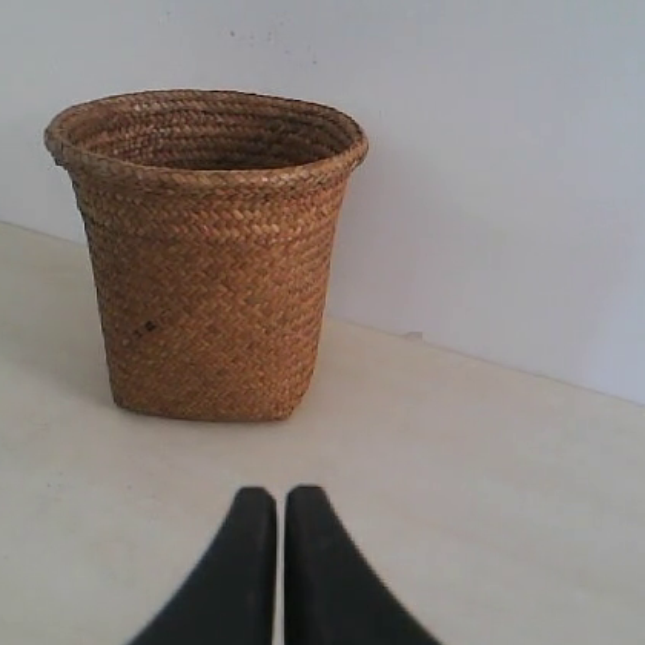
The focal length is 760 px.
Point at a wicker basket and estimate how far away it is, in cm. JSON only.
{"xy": [209, 192], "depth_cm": 52.4}
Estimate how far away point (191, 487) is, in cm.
59.5
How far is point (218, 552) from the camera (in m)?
0.093
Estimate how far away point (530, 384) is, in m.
0.735
